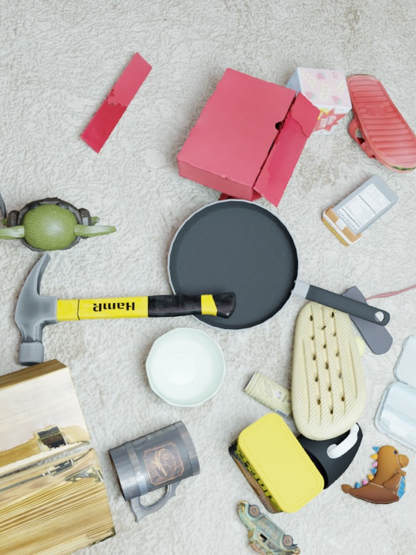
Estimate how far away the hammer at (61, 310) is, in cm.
105.7
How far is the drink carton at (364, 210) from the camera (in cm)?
124.2
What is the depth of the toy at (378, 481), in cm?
109.0
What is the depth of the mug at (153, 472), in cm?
99.3
